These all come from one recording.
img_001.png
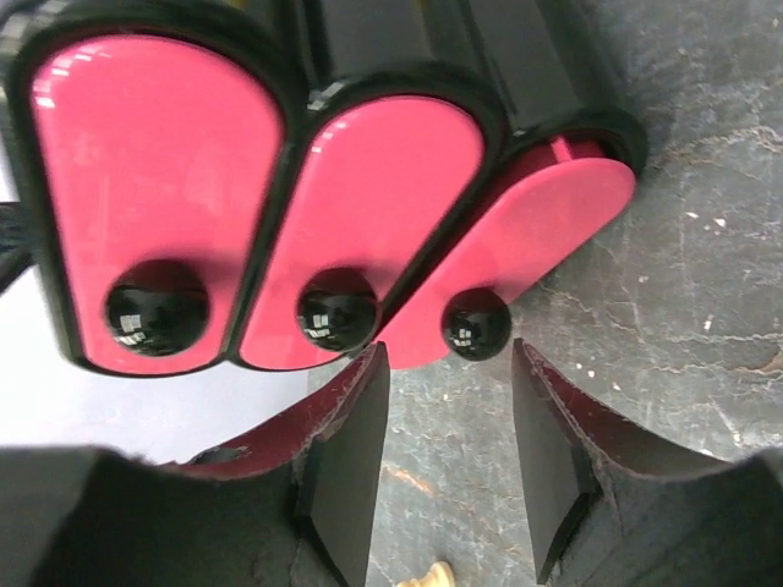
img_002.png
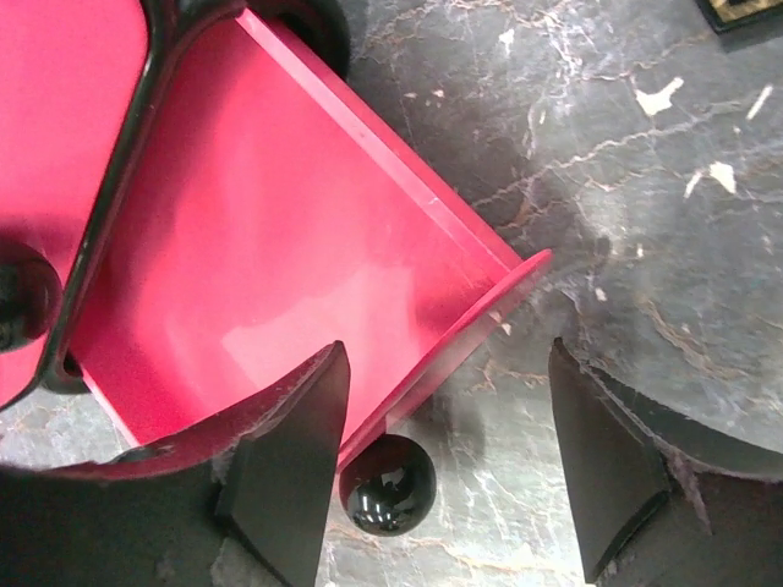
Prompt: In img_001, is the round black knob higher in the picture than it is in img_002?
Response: yes

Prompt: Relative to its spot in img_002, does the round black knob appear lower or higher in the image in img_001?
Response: higher

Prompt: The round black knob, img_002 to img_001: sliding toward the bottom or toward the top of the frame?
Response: toward the top

